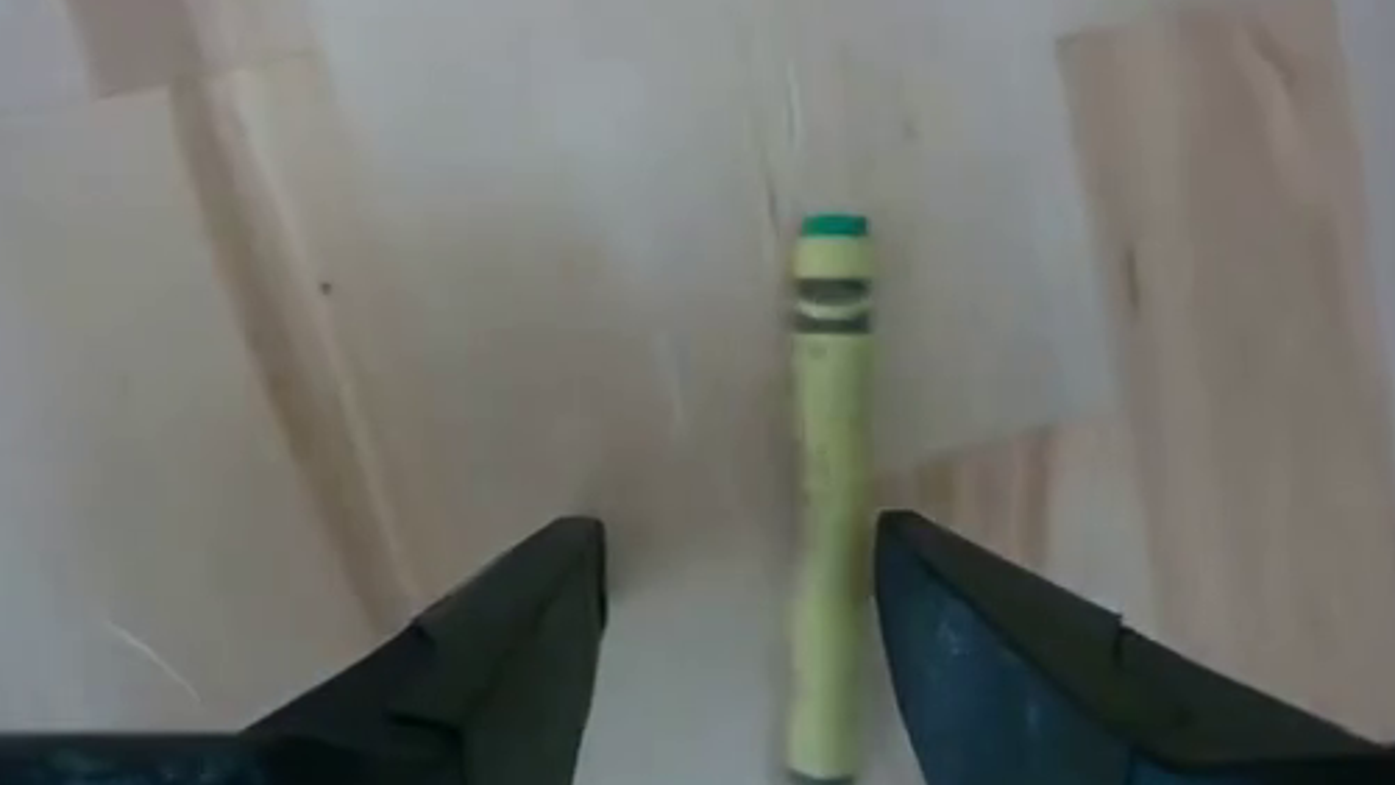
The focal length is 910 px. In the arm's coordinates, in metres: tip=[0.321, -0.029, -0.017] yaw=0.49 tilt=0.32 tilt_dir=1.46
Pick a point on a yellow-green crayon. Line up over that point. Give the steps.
Yellow-green crayon: at (820, 510)
Where the gripper would land: (737, 550)
Offset right in the picture ≈ 0.008 m
Offset up in the picture ≈ 0.006 m
Picture right, in the arm's axes = (cos(yaw), sin(yaw)) = (cos(0.49), sin(0.49)) = (0.882, 0.471)
Picture up, in the arm's axes = (-sin(yaw), cos(yaw)) = (-0.471, 0.882)
Move = offset right * picture right + offset up * picture up = 0.008 * (0.882, 0.471) + 0.006 * (-0.471, 0.882) = (0.004, 0.009) m
New position = tip + move = (0.321, -0.029) + (0.004, 0.009) = (0.325, -0.020) m
Length of the move = sqrt(0.004^2 + 0.009^2) = 0.010 m
Lined up before the move (within 0.02 m)? 0.010 < 0.02, so yes
